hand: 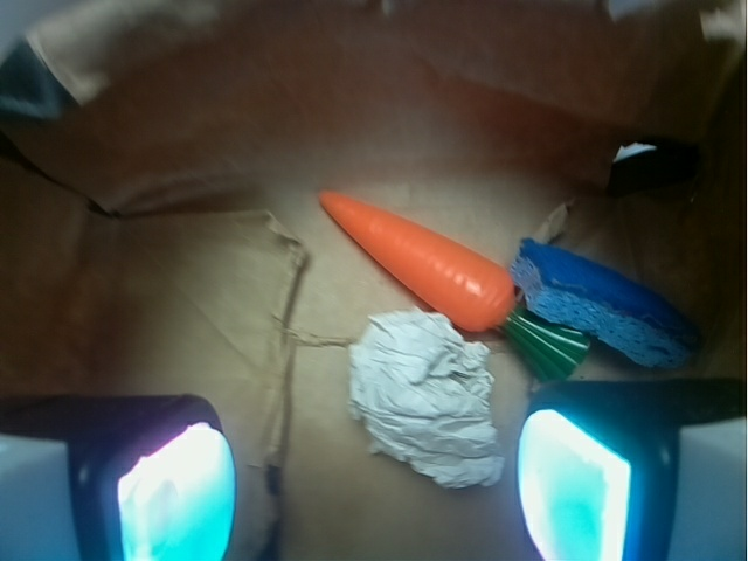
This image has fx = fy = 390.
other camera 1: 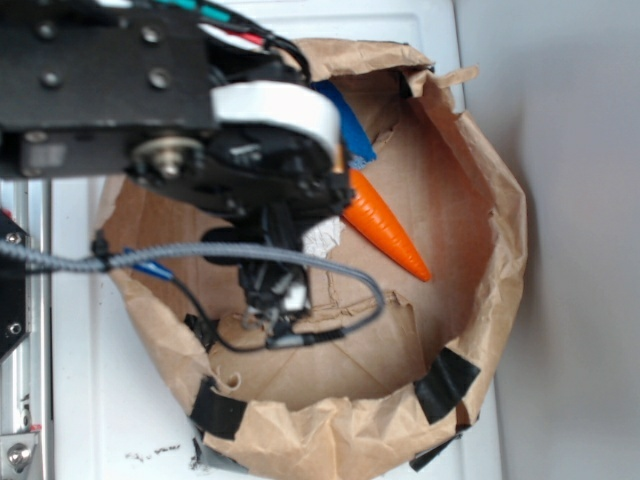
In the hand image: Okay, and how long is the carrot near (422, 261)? 83 mm
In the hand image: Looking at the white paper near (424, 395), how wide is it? 49 mm
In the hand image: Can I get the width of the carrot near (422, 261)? 24 mm
